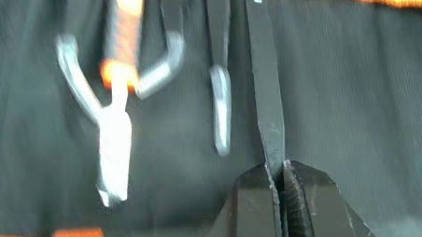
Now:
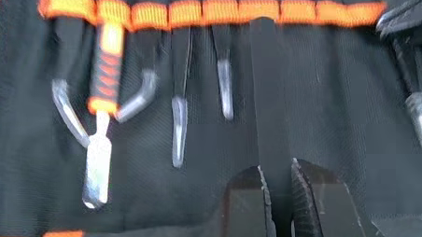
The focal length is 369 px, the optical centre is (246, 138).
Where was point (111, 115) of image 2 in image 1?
[130, 85]
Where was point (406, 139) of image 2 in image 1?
out of view
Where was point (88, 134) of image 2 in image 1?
[101, 106]
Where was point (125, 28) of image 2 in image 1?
out of view
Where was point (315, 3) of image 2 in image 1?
out of view
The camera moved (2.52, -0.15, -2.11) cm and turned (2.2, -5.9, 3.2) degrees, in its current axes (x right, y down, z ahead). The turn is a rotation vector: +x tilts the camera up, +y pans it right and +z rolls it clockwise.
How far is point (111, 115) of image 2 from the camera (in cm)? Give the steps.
Match in image 1: (130, 85)
Lens distortion: small
With the camera's turn undone = (130, 85) rotated by (-2.2, 5.9, -3.2) degrees = (169, 106)
Shift in x = 169 − 111 = 58 px
Pixels from centre = 169 − 246 = -77 px
Depth = (focal length × move right − pixels from centre × move ahead) / shift = (369 × 2.52 − (-77) × (-2.11)) / 58 = (929.88 − 162.47) / 58 = 767.41 / 58 = 13.2 cm
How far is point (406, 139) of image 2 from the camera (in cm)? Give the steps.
Match in image 1: out of view, so can't triangulate
Depth by eye ≈ 14.1 cm
